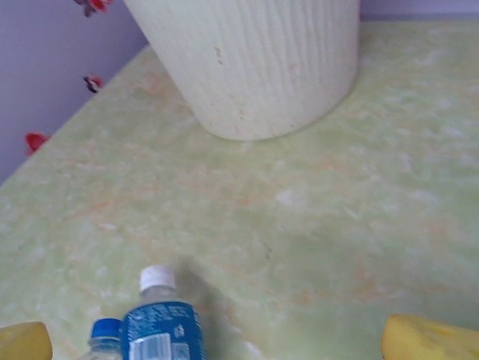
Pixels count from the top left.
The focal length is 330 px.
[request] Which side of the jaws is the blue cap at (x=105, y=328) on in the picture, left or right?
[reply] Left
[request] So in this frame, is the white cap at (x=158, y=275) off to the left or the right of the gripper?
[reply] Left
